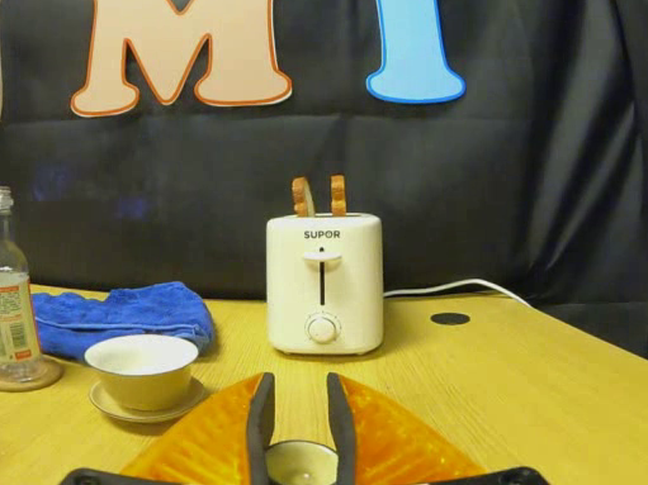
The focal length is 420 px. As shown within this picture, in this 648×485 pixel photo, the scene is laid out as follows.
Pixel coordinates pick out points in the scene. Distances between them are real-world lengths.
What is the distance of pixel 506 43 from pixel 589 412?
25.78 inches

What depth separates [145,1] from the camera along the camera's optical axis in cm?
54.0

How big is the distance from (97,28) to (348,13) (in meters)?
0.457

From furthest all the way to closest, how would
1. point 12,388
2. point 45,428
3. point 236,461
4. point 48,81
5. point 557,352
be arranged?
point 48,81
point 557,352
point 12,388
point 45,428
point 236,461

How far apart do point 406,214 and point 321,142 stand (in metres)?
0.191

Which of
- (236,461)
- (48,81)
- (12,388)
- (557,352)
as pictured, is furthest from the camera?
(48,81)

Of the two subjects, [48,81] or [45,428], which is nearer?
[45,428]

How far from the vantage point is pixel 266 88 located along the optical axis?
1.966 feet

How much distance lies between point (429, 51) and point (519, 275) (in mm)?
472

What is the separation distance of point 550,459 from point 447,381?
0.521 ft

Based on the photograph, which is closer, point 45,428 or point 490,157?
point 45,428

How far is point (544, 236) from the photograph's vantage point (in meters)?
0.636

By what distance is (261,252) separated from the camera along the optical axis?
0.670 meters

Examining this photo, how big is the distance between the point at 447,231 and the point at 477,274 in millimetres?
108

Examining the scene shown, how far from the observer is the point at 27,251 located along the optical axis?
2.125ft

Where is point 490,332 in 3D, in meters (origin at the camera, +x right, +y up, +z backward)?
(0.217, -0.137, -0.486)

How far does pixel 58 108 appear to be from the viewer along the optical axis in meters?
0.575

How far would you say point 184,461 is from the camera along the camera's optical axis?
8.5 centimetres

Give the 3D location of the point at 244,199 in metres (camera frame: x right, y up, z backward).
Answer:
(-0.130, 0.079, -0.644)

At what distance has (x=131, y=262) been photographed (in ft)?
2.209

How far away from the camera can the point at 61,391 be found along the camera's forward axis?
0.298 meters

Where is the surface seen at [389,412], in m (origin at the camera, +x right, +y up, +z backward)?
(0.021, -0.062, -0.117)

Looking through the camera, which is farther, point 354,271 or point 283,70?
point 283,70
